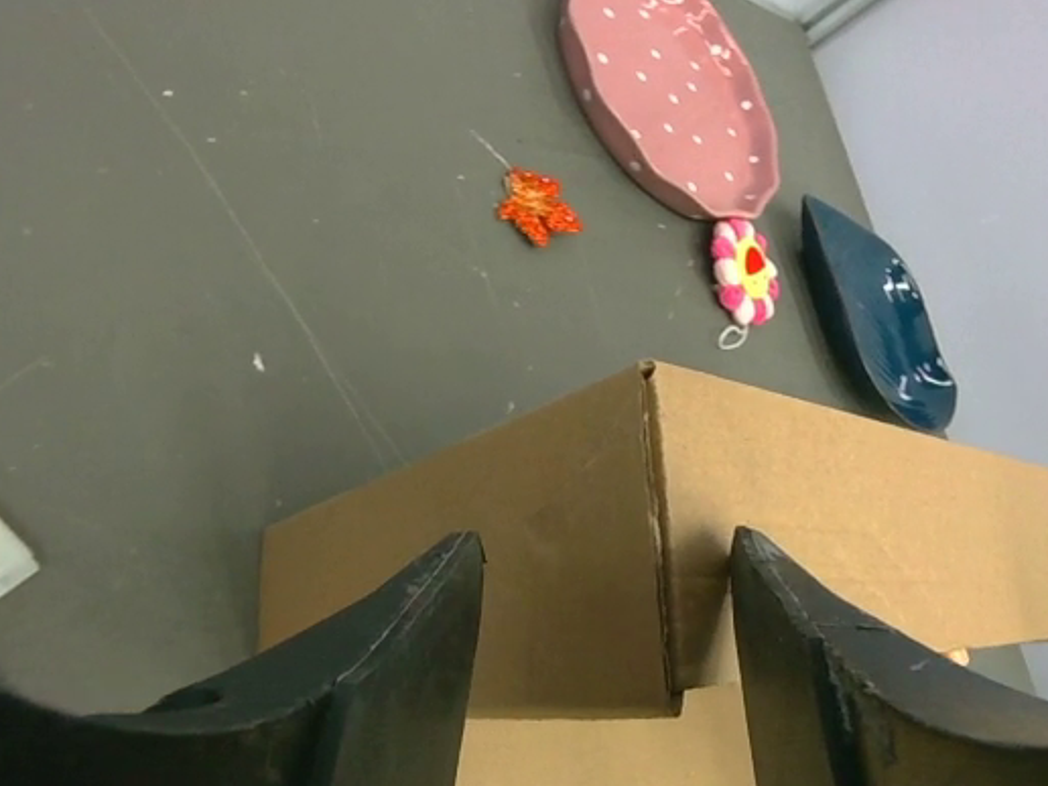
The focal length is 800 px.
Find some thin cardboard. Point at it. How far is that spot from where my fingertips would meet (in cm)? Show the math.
Where the fingertips would meet: at (602, 550), depth ≈ 14.9 cm
Thin cardboard: at (608, 498), depth ≈ 14.7 cm
Forward = object depth − fingertip depth = 14.7 − 14.9 = -0.2 cm
Right of the fingertips ≈ 0.1 cm
Down from the fingertips ≈ -1.0 cm
Total distance = √(forward² + right² + down²) = √((-0.2)² + 0.1² + (-1.0)²) = 1.0 cm
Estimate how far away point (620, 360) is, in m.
0.422
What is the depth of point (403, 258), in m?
0.343
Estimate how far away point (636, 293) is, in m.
0.448
